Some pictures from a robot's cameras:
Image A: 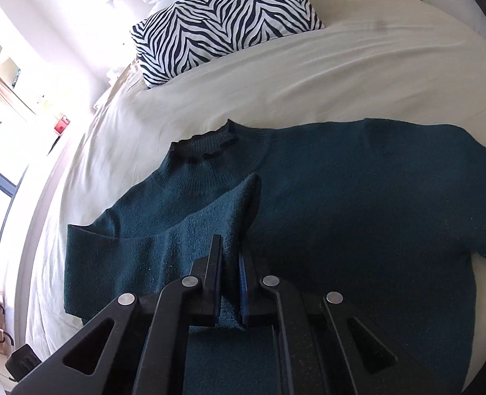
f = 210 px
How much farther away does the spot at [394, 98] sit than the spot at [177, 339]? 16.7 centimetres
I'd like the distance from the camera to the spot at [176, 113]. 41.1 centimetres
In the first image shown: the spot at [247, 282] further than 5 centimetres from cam yep
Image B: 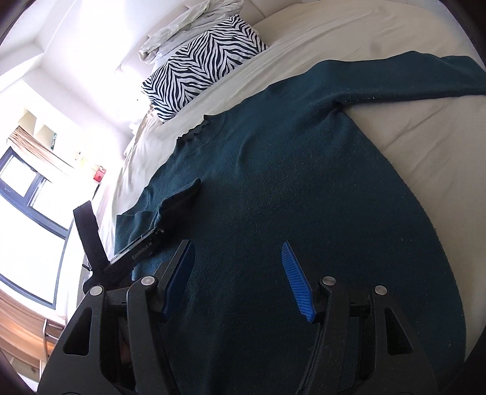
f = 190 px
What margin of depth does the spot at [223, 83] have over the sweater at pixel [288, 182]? 37.4 centimetres
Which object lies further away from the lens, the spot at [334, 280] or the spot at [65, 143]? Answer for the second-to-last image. the spot at [65, 143]
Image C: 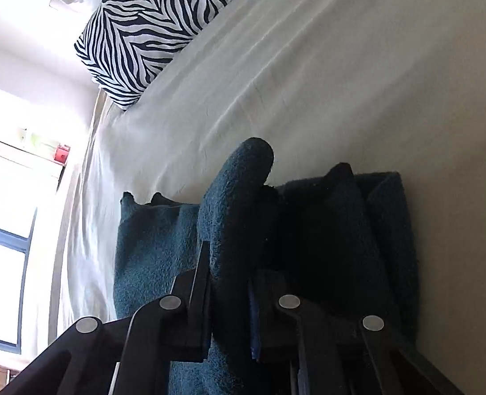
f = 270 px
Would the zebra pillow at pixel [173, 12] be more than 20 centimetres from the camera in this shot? yep
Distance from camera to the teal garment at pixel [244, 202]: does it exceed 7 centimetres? yep
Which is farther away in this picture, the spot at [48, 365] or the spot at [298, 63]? the spot at [298, 63]
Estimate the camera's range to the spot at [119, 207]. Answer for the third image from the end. 32.1 centimetres
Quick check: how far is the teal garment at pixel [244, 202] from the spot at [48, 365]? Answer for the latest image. 9.1 centimetres
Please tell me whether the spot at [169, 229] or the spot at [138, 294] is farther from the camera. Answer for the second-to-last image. the spot at [169, 229]
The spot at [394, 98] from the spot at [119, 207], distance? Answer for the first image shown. 49.0 centimetres
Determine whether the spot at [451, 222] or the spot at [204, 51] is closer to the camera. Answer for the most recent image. the spot at [451, 222]
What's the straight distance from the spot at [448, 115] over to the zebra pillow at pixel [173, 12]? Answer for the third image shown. 56.8 centimetres
